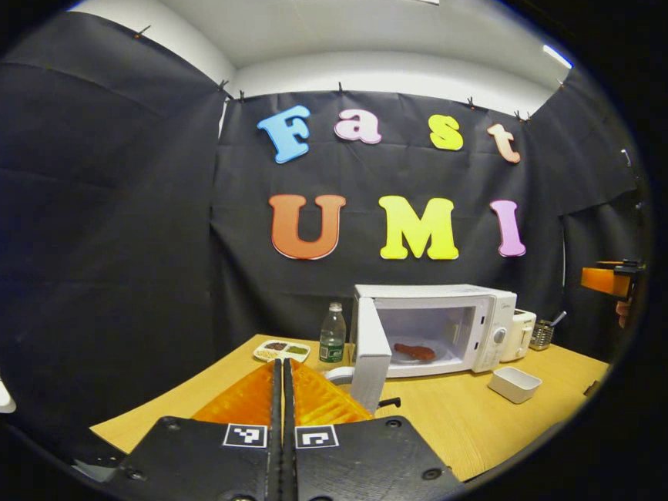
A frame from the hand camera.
Ranking the surface at (139,365) and the surface at (257,168) by depth, the farther comes out as the surface at (257,168).
The camera's distance to the surface at (488,262) comes out to 92.2cm.
Of the surface at (242,358) and the surface at (320,170), the one sitting further away is the surface at (320,170).
Relative to the camera, the surface at (432,243) sits at a depth of 97.2cm.
Measured from the camera, the surface at (122,342) is 47.9cm away.
The vector from the surface at (122,342) to the surface at (139,365) has a length of 11.4cm.
